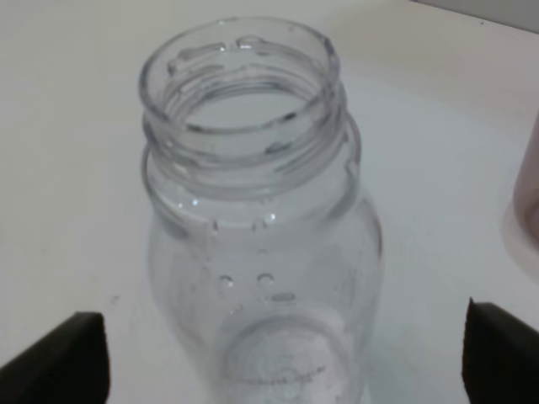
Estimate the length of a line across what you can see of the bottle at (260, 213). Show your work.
Actual size: about 12.5 cm
Edges: (153, 222), (371, 204)
Size in the image = sqrt((371 - 153)^2 + (222 - 204)^2) = 219 px
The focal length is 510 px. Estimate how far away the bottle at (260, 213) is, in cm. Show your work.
Distance from the camera = focal length * actual size / size in the image = 510 * 12.5 / 219 = 29.1 cm
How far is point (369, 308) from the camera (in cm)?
24.8
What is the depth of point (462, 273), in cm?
25.6
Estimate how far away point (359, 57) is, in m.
0.389
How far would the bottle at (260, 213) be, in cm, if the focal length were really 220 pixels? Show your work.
Distance from the camera = focal length * actual size / size in the image = 220 * 12.5 / 219 = 12.6 cm
